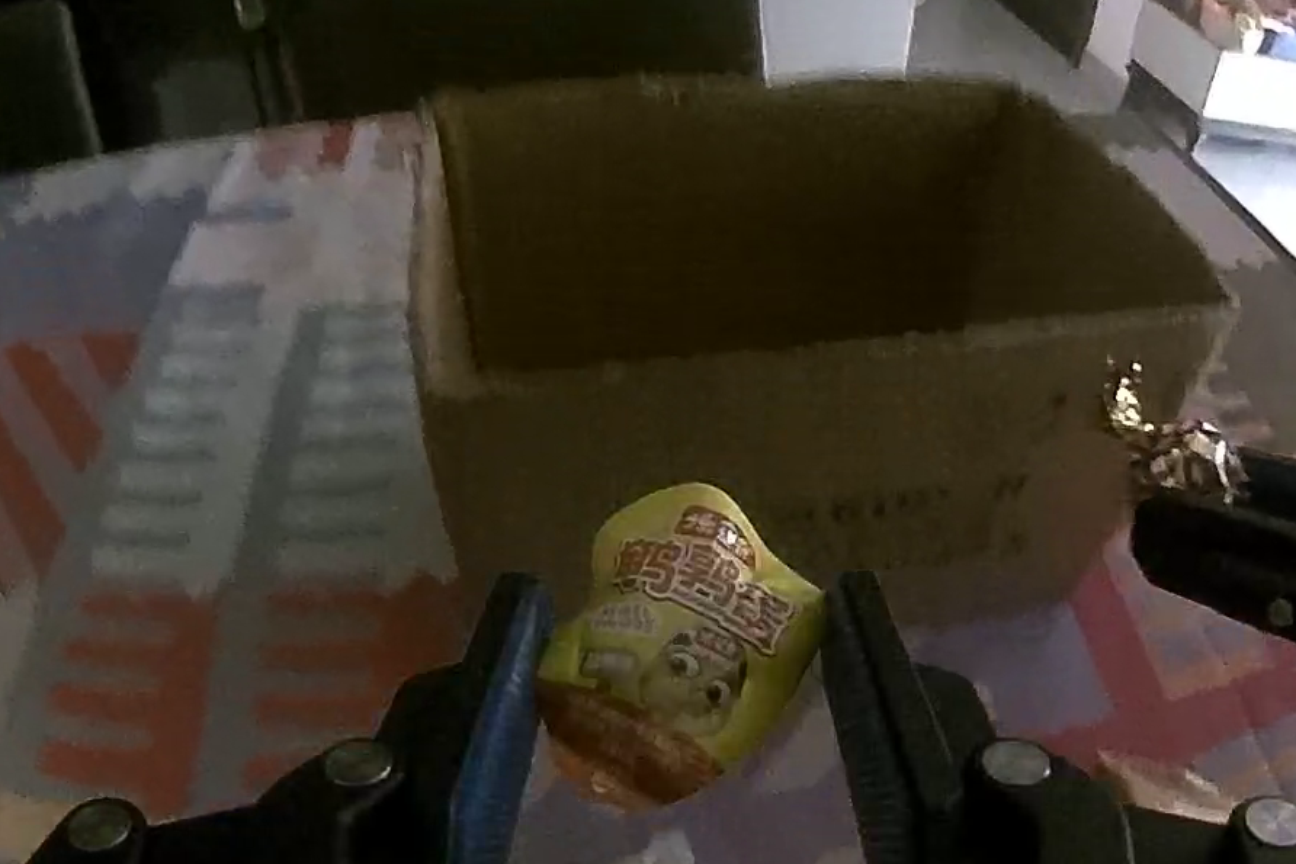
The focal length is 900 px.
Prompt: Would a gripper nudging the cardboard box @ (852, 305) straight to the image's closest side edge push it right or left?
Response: right

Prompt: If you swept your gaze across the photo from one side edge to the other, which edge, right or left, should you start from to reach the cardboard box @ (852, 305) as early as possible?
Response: right

